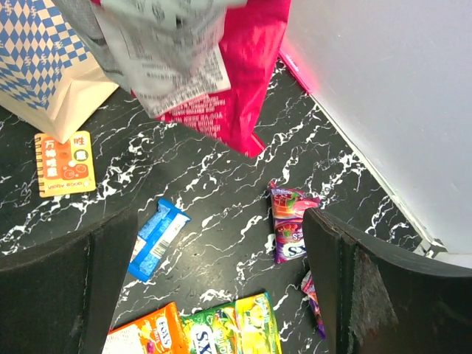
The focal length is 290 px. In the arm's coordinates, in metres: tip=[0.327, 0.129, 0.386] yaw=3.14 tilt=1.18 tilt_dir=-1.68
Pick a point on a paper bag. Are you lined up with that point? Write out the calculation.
Paper bag: pixel (37, 59)
Going straight down, the gripper lands at: (168, 248)
Offset right in the picture ≈ -0.171 m
Offset up in the picture ≈ 0.200 m
Picture right, in the arm's axes = (cos(yaw), sin(yaw)) = (cos(3.14), sin(3.14)) = (-1.000, 0.002)
Picture up, in the arm's axes = (-sin(yaw), cos(yaw)) = (-0.002, -1.000)
Move = offset right · picture right + offset up · picture up = -0.171 · (-1.000, 0.002) + 0.200 · (-0.002, -1.000) = (0.171, -0.200) m
Target = tip + move = (0.327, 0.129) + (0.171, -0.200) = (0.498, -0.071) m
Length of the move = √(0.171² + (-0.200)²) = 0.263 m
Lined up (within 0.02 m)? 0.263 ≥ 0.02, so no
